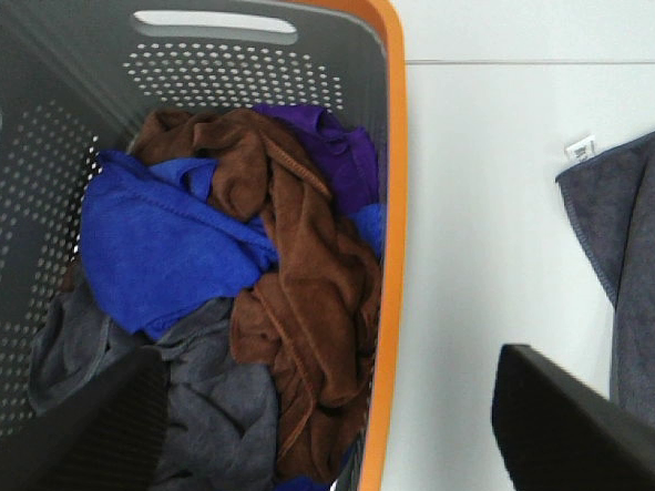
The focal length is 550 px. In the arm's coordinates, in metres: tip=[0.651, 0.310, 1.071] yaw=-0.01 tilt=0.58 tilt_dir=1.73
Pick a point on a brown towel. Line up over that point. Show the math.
Brown towel: pixel (306, 320)
Where the gripper would land: (360, 367)
Gap right in the image ≈ -0.036 m
Gap up in the image ≈ 0.032 m
Image right, in the arm's axes = (cos(yaw), sin(yaw)) = (cos(-0.01), sin(-0.01)) = (1.000, -0.010)
Image up, in the arm's axes = (-sin(yaw), cos(yaw)) = (0.010, 1.000)
Move = gap right * image right + gap up * image up = -0.036 * (1.000, -0.010) + 0.032 * (0.010, 1.000) = (-0.036, 0.032) m
New position = tip + move = (0.651, 0.310) + (-0.036, 0.032) = (0.615, 0.342) m
Distance to move = sqrt((-0.036)^2 + 0.032^2) = 0.048 m
Lined up before the move (within 0.02 m)? 0.048 >= 0.02, so no
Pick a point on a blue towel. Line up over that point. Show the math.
Blue towel: pixel (161, 254)
Where the gripper would land: (360, 367)
Gap right in the image ≈ -0.148 m
Gap up in the image ≈ 0.081 m
Image right, in the arm's axes = (cos(yaw), sin(yaw)) = (cos(-0.01), sin(-0.01)) = (1.000, -0.010)
Image up, in the arm's axes = (-sin(yaw), cos(yaw)) = (0.010, 1.000)
Move = gap right * image right + gap up * image up = -0.148 * (1.000, -0.010) + 0.081 * (0.010, 1.000) = (-0.147, 0.082) m
New position = tip + move = (0.651, 0.310) + (-0.147, 0.082) = (0.504, 0.392) m
Distance to move = sqrt((-0.147)^2 + 0.082^2) = 0.168 m
Lined up before the move (within 0.02 m)? 0.168 >= 0.02, so no
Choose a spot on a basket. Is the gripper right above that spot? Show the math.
Basket: pixel (72, 72)
Where the gripper would land: (360, 367)
Gap right in the image ≈ -0.211 m
Gap up in the image ≈ 0.210 m
Image right, in the arm's axes = (cos(yaw), sin(yaw)) = (cos(-0.01), sin(-0.01)) = (1.000, -0.010)
Image up, in the arm's axes = (-sin(yaw), cos(yaw)) = (0.010, 1.000)
Move = gap right * image right + gap up * image up = -0.211 * (1.000, -0.010) + 0.210 * (0.010, 1.000) = (-0.209, 0.212) m
New position = tip + move = (0.651, 0.310) + (-0.209, 0.212) = (0.442, 0.522) m
Distance to move = sqrt((-0.209)^2 + 0.212^2) = 0.298 m
Lined up (within 0.02 m)? 0.298 >= 0.02, so no
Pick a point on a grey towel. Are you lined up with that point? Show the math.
Grey towel: pixel (624, 196)
Where the gripper would land: (360, 367)
Gap right in the image ≈ 0.220 m
Gap up in the image ≈ 0.144 m
Image right, in the arm's axes = (cos(yaw), sin(yaw)) = (cos(-0.01), sin(-0.01)) = (1.000, -0.010)
Image up, in the arm's axes = (-sin(yaw), cos(yaw)) = (0.010, 1.000)
Move = gap right * image right + gap up * image up = 0.220 * (1.000, -0.010) + 0.144 * (0.010, 1.000) = (0.221, 0.142) m
New position = tip + move = (0.651, 0.310) + (0.221, 0.142) = (0.872, 0.452) m
Distance to move = sqrt(0.221^2 + 0.142^2) = 0.263 m
Lined up (within 0.02 m)? 0.263 >= 0.02, so no
